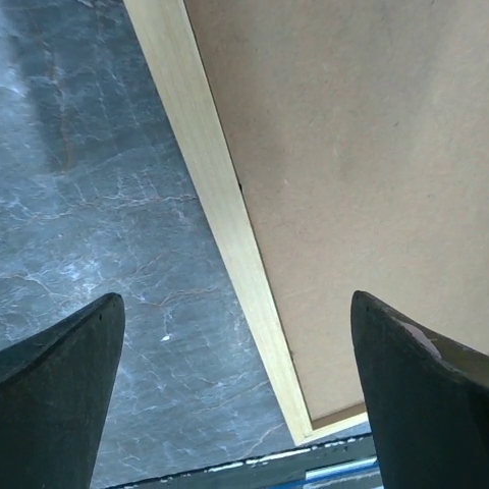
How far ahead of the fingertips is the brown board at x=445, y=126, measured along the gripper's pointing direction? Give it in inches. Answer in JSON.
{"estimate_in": 3}

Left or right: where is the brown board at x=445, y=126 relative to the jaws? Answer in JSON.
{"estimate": "right"}

